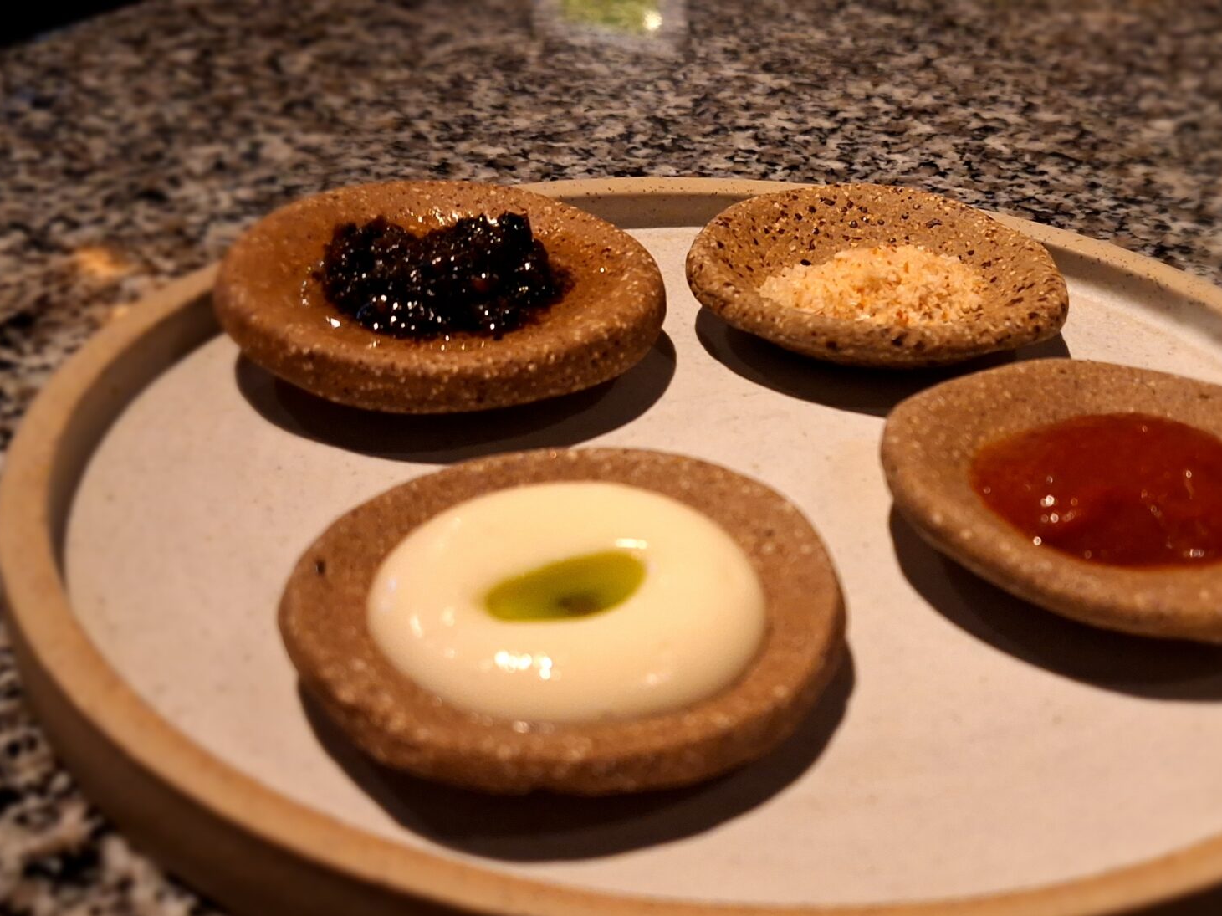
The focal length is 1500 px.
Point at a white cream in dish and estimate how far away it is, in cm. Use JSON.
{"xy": [585, 649], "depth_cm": 24.5}
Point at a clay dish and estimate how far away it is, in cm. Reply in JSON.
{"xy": [565, 745], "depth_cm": 22.6}
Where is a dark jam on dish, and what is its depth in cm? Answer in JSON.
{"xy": [1126, 491], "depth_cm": 28.5}
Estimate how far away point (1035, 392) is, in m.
0.314
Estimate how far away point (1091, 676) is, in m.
0.274
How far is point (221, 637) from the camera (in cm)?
27.0
